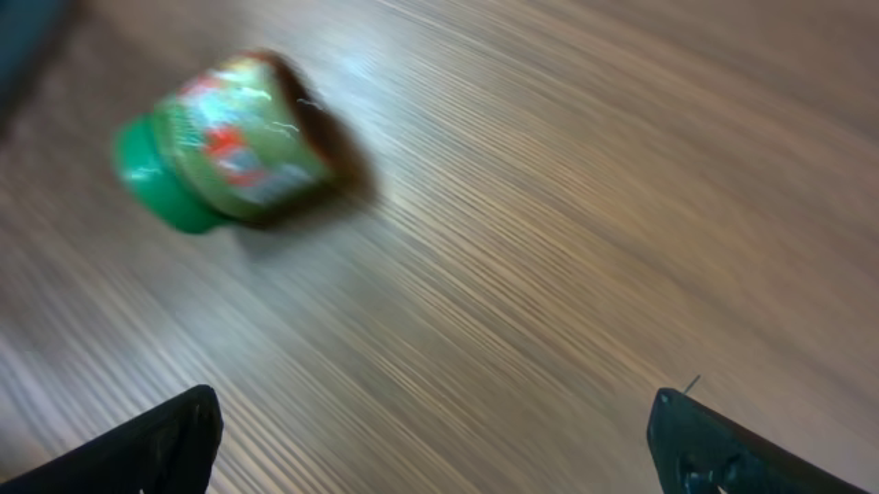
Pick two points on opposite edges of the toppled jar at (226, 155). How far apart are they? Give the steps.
Physical size: about 7.0 cm
Edges: (187, 86), (262, 218)
Size in the image = sqrt((262 - 187)^2 + (218 - 86)^2) = 152 px
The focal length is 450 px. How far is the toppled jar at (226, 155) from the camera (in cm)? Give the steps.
Distance from the camera = focal length * physical size / size in the image = 450 * 7.0 / 152 = 20.7 cm
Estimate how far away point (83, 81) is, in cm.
30.8
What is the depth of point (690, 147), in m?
0.212
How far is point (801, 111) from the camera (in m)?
0.204
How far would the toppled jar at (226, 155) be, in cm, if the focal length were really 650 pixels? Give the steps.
Distance from the camera = focal length * physical size / size in the image = 650 * 7.0 / 152 = 29.9 cm
